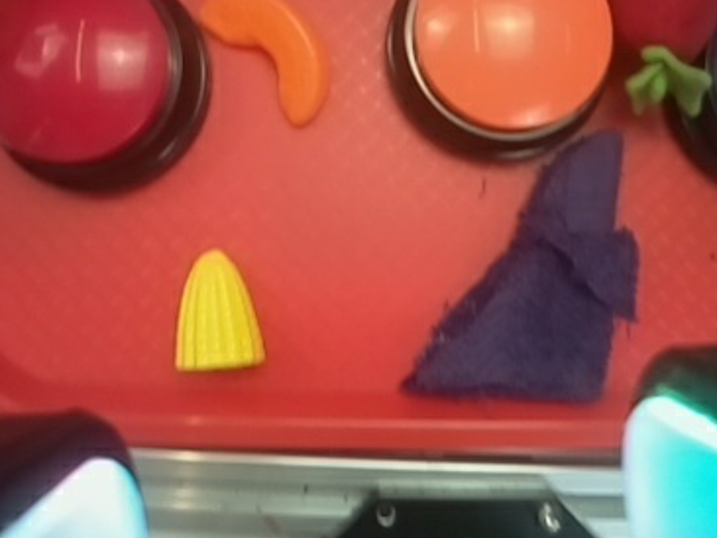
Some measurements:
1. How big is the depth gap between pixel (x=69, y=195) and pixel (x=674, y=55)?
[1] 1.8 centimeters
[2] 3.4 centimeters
2
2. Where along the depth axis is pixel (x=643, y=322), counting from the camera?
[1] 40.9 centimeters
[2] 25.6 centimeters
2
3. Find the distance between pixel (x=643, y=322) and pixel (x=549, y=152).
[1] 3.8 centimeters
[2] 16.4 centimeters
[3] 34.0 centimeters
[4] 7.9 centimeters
4
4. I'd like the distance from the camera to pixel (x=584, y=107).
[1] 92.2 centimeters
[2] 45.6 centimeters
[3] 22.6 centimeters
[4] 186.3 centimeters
3
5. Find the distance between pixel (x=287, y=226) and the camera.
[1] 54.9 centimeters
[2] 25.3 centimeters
2
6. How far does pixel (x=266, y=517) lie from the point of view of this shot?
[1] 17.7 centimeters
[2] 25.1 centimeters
2
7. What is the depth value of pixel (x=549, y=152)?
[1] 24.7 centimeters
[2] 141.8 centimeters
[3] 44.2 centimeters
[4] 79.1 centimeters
1
